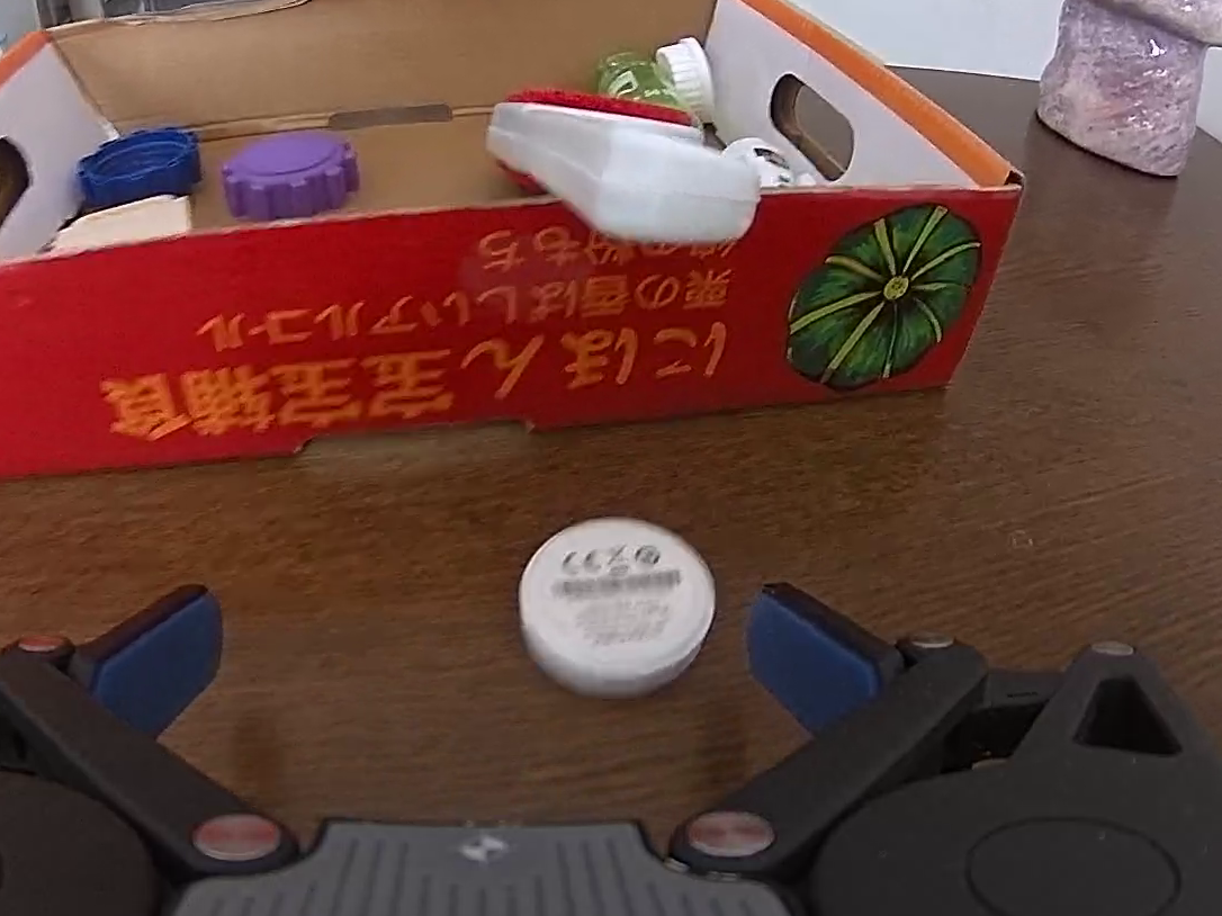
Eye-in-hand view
the white round lid physical width	41 mm
the red cardboard box depth (from camera)	194 mm
Euclidean distance the white round lid at [617, 607] to the red cardboard box at [380, 357]	78 mm
sensor-to-white round lid distance	167 mm
